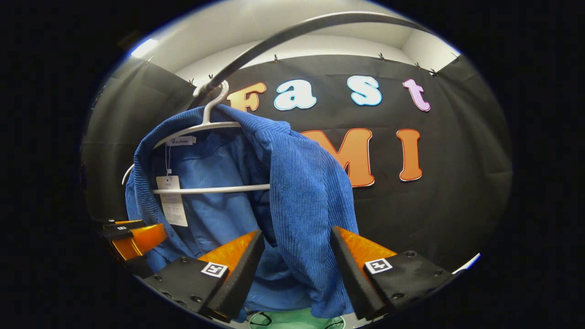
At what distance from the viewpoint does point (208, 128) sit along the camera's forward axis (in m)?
0.19

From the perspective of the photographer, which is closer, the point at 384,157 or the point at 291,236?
the point at 291,236

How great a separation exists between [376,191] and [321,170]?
636 mm

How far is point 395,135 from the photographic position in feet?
2.13

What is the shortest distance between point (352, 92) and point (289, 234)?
2.815 ft

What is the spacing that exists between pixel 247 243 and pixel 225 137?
0.18 m

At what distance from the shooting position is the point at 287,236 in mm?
155

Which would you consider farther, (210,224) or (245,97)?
(245,97)

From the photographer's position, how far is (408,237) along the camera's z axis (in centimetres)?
61.9

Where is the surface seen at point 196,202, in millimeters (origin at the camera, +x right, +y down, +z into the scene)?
(-168, 67, 206)

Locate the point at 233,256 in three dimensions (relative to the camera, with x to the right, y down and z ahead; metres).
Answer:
(-0.048, 0.080, 0.090)

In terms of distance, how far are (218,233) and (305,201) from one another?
0.17m

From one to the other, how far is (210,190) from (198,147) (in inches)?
3.46

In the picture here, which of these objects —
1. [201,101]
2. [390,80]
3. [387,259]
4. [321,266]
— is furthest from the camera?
[390,80]

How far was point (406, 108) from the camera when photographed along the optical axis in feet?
2.05

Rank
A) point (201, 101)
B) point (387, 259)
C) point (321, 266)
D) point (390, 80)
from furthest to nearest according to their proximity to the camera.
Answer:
point (390, 80) → point (201, 101) → point (321, 266) → point (387, 259)

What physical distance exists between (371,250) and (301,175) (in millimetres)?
114

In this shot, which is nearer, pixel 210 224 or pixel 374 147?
pixel 210 224

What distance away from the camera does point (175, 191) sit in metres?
0.18

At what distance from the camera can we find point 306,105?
725 millimetres

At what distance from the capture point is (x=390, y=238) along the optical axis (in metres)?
0.64

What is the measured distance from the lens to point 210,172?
20.9 cm

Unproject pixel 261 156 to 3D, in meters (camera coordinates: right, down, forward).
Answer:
(-0.039, -0.016, 0.171)
